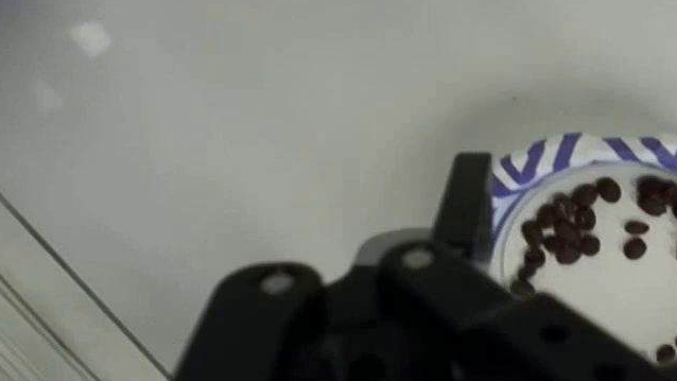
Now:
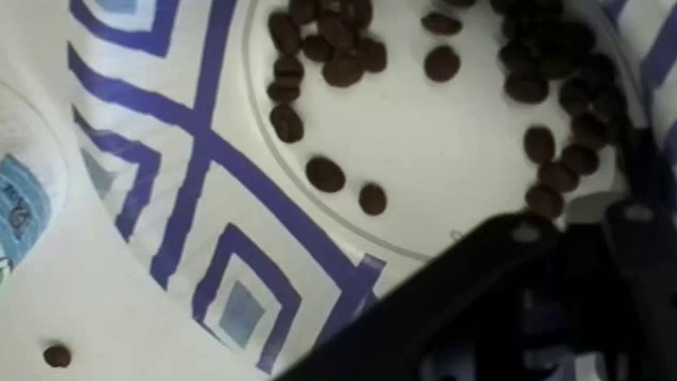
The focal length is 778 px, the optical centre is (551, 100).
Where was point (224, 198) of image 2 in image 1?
out of view
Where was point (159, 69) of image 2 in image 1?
hidden
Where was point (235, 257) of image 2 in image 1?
out of view
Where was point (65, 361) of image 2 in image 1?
out of view
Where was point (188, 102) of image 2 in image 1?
hidden
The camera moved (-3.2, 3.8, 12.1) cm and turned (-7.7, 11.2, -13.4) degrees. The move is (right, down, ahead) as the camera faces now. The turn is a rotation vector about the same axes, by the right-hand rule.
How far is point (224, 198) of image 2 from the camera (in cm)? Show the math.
Same point in image 1: out of view, so can't triangulate
Estimated depth ≈ 20.1 cm
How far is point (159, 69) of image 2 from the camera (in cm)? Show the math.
Same point in image 1: hidden, so can't triangulate
Estimated depth ≈ 18.5 cm
